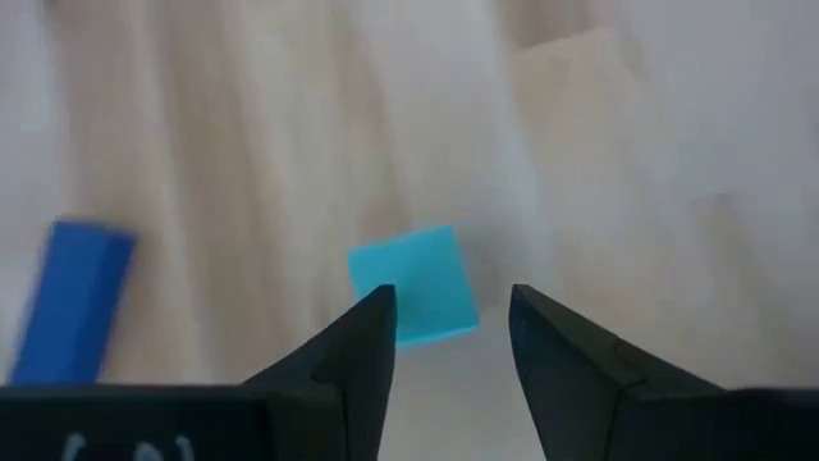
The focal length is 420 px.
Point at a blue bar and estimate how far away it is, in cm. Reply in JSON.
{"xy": [76, 301], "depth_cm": 14.8}
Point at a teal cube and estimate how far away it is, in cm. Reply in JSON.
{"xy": [416, 284], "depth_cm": 11.8}
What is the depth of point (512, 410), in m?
0.135
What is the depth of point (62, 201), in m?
0.170
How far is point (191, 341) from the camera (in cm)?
15.6
